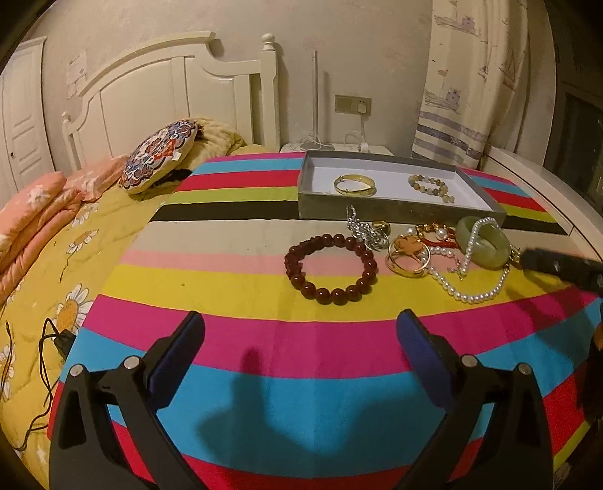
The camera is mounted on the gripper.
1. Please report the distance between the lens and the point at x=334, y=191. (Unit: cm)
31.1 cm
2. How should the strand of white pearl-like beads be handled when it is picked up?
It should be lifted gently and without pulling, so that the strand does not snap or tangle with the other pieces.
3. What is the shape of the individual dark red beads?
They are round.
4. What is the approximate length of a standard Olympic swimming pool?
Fifty metres.
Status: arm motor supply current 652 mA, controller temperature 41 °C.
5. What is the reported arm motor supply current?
652 mA
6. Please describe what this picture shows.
A gripper is positioned over a table with a colourful striped covering, on which assorted jewellery and a shallow box are laid out beside a bed.
